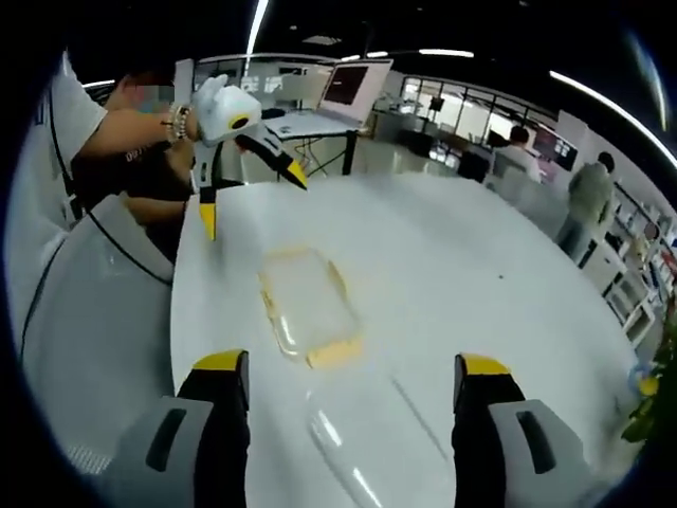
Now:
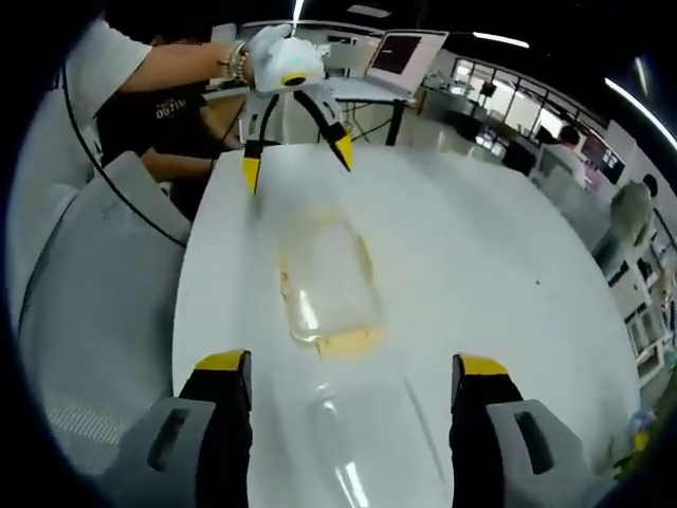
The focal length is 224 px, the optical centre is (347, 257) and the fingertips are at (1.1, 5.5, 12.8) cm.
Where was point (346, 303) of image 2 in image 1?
[326, 319]
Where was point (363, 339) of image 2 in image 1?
[347, 348]
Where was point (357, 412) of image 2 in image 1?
[352, 413]
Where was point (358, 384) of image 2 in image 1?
[348, 388]
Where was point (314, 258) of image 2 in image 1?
[291, 286]
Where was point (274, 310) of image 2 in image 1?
[262, 332]
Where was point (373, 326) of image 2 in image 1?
[355, 336]
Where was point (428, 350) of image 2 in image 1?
[411, 352]
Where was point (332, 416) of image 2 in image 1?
[329, 419]
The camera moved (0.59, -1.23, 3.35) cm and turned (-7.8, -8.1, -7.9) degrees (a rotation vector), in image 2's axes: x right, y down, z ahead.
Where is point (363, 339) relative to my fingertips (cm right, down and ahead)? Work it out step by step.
In image 1: (347, 348)
Lens distortion: too large to triangulate
Depth ≈ 22.7 cm
Right of the camera ≈ 1.7 cm
Down from the camera ≈ 8.6 cm
From the fingertips = (right, down, depth) − fingertips = (1.7, 8.6, 22.7) − (1.1, 5.5, 12.8) = (0.6, 3.1, 9.9) cm
Between the fingers? no
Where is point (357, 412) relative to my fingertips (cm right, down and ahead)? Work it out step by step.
In image 1: (352, 413)
Lens distortion: large, but it has little effect on this depth
Without the rotation = (352, 413) rotated by (7.8, 8.1, 7.9) degrees = (364, 374)
Parallax in y = 374 − 412 = -38 px
Pixels from centre = 374 − 257 = 117 px
Depth = (focal length × move down − pixels from centre × move ahead) / parallax = (224 × (-1.23) − 117 × 3.35) / (-38) = (-275.52 − 391.95) / (-38) = -667.47 / (-38) = 17.6 cm
Right of the camera ≈ 0.9 cm
Down from the camera ≈ 14.7 cm
From the fingertips = (right, down, depth) − fingertips = (0.9, 14.7, 17.6) − (1.1, 5.5, 12.8) = (-0.2, 9.2, 4.8) cm
Between the fingers? no
